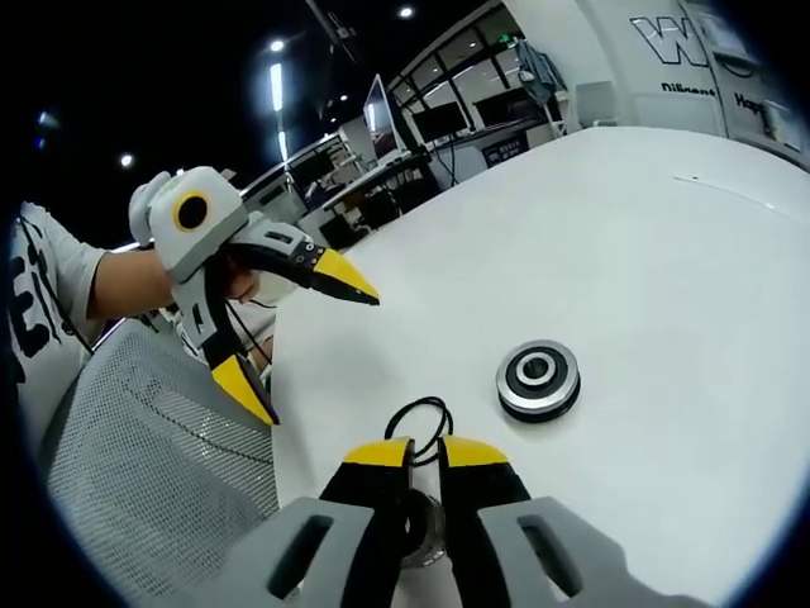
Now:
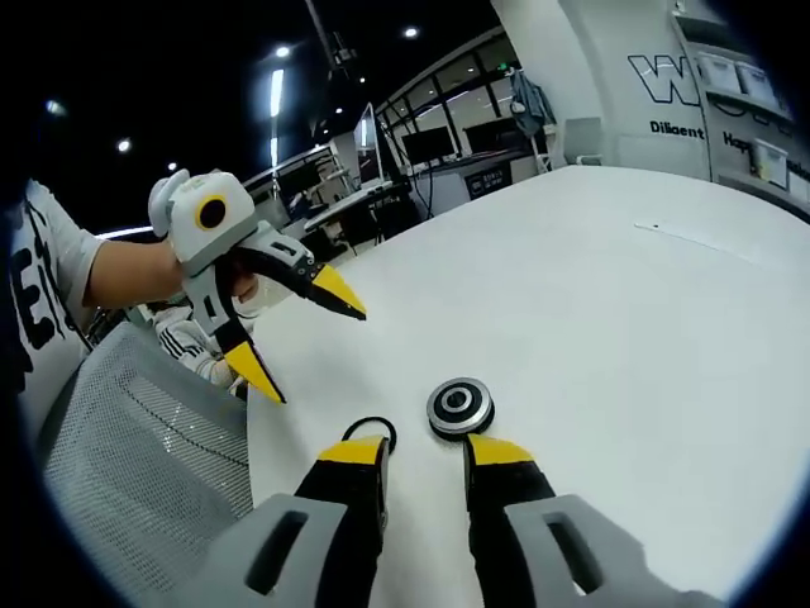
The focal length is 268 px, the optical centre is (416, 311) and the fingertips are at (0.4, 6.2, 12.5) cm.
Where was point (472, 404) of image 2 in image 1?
[556, 374]
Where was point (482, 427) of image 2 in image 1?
[567, 405]
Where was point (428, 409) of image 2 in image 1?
[498, 383]
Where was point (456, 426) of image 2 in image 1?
[535, 403]
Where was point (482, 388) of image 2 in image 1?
[566, 353]
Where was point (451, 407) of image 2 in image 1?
[529, 378]
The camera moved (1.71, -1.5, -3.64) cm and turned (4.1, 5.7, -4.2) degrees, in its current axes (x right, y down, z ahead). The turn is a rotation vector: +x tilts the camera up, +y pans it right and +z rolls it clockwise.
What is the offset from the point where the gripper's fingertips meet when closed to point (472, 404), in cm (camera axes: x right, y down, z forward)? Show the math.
In image 1: (556, 374)
Lens distortion: too large to triangulate
Estimated depth ≈ 15.3 cm
Right of the camera ≈ 3.4 cm
Down from the camera ≈ 5.7 cm
From the fingertips = (right, down, depth) - fingertips = (3.4, 5.7, 15.3) - (0.4, 6.2, 12.5) = (3.0, -0.5, 2.8) cm
If I closed now, would that point be between the fingertips? no
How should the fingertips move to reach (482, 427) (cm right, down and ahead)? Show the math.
In image 1: (567, 405)
Lens distortion: too large to triangulate
Estimated depth ≈ 14.8 cm
Right of the camera ≈ 4.0 cm
Down from the camera ≈ 7.0 cm
From the fingertips = (right, down, depth) - fingertips = (4.0, 7.0, 14.8) - (0.4, 6.2, 12.5) = (3.6, 0.8, 2.3) cm
If I closed now, would that point be between the fingertips? no
